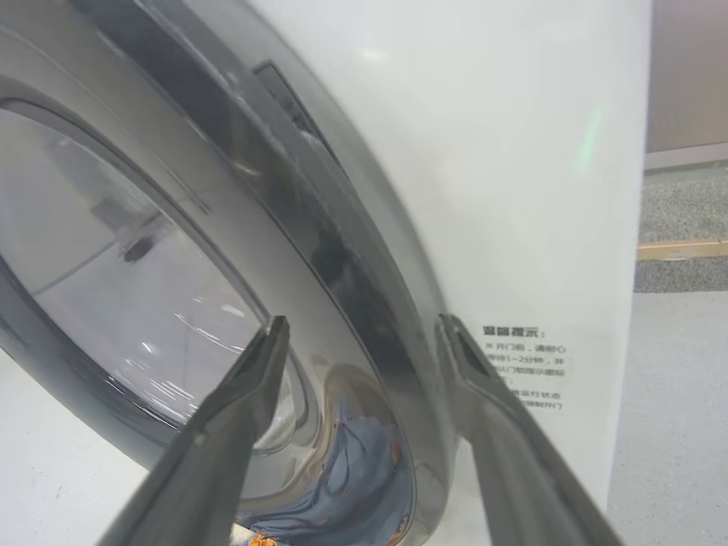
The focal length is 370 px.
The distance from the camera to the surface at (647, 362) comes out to 66.3 centimeters.
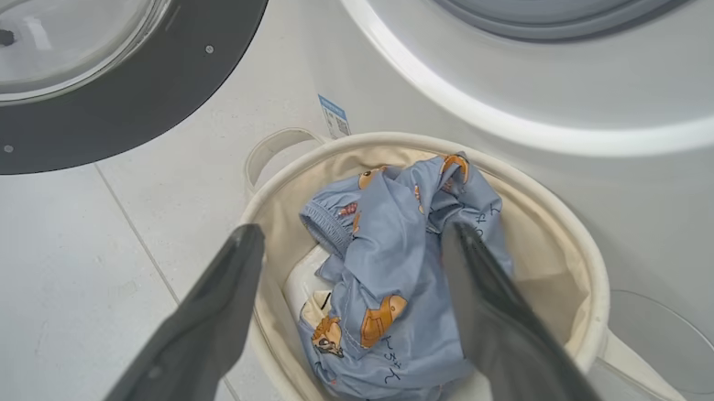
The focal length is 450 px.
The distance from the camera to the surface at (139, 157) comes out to 93.6 centimeters.
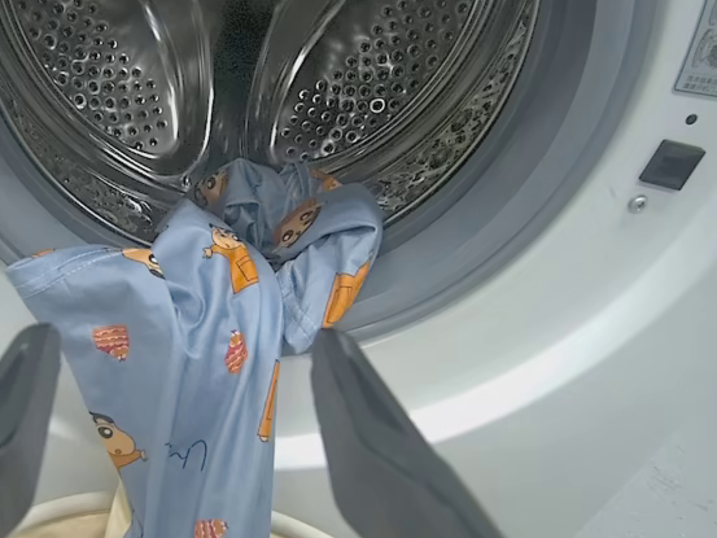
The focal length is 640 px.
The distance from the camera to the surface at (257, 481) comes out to 35.1 centimeters.
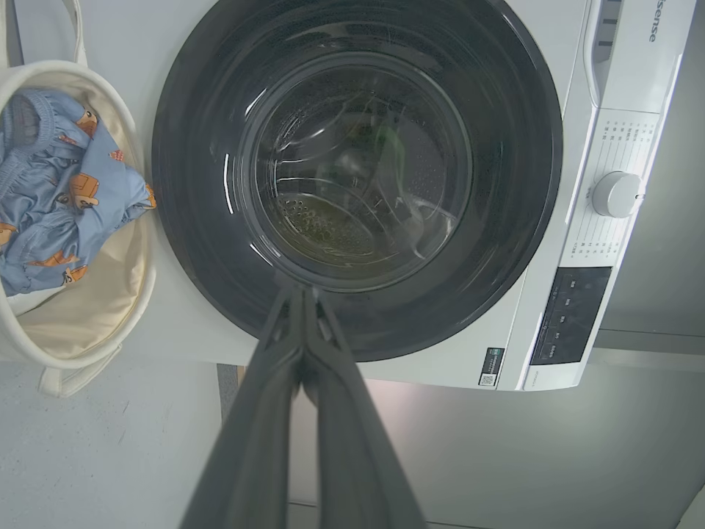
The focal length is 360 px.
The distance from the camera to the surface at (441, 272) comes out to 48.9 centimeters.
